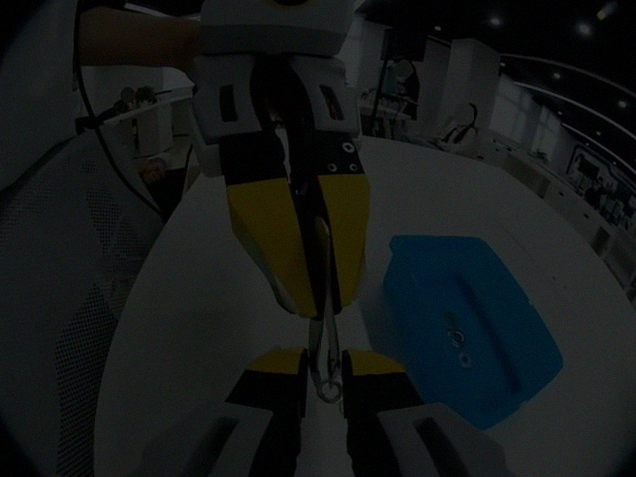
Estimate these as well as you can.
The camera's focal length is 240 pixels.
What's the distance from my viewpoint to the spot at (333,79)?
~0.103 metres
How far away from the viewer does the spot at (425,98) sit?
~3.652 metres
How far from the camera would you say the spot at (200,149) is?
~0.076 metres
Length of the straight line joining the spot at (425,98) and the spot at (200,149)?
~4.937 metres
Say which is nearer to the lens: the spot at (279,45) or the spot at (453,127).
the spot at (279,45)
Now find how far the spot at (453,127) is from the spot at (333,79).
~2.499 metres
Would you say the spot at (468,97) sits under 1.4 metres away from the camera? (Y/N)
N
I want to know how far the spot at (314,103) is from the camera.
~0.094 metres
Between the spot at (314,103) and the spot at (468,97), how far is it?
~4.517 metres
